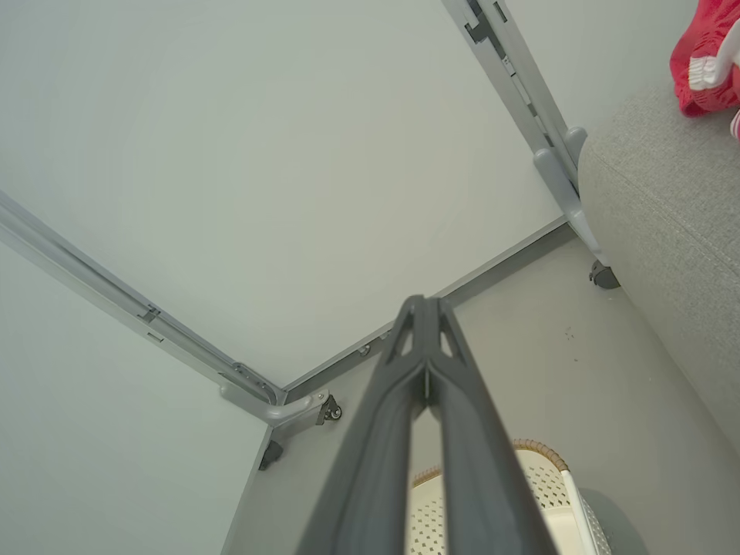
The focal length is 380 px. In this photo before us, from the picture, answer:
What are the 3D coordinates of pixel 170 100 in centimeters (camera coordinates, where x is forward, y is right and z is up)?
(74.9, -37.6, 33.6)

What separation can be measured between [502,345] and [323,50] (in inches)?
25.89

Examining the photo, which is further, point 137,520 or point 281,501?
point 281,501

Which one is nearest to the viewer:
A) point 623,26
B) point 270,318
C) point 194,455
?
point 623,26

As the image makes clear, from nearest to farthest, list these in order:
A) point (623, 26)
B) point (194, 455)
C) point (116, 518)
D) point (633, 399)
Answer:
point (633, 399) → point (623, 26) → point (116, 518) → point (194, 455)

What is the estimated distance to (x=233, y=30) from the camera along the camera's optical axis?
0.672m

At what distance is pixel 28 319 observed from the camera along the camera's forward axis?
0.777m

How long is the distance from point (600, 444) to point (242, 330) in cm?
87.7

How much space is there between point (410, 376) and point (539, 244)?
0.906m

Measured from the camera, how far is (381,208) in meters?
0.826

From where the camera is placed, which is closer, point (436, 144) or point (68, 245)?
point (436, 144)

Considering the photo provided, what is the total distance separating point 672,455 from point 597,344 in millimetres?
209

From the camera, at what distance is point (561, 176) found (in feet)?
2.394

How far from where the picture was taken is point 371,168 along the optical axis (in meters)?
0.780

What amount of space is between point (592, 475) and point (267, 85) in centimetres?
83.3

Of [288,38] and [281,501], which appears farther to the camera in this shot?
[281,501]

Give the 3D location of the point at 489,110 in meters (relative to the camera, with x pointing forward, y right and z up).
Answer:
(0.694, 0.227, 0.318)

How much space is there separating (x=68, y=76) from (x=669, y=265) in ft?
3.266

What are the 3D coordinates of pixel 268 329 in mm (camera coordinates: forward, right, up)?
(1053, -270, -141)

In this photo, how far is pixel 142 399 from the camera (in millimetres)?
862

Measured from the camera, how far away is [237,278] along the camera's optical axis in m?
0.967

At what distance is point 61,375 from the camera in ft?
2.534

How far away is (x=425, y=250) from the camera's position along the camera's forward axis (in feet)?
2.866
